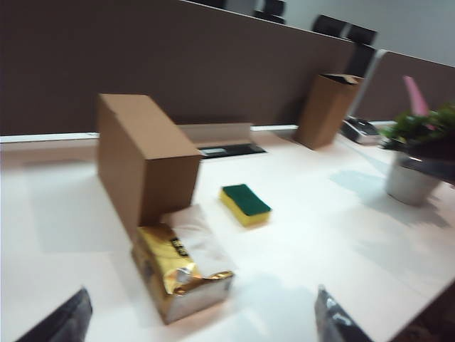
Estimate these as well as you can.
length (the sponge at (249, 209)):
11 cm
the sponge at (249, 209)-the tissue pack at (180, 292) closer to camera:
The tissue pack
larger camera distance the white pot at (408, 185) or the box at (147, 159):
The white pot
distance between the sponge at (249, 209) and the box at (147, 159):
28 cm
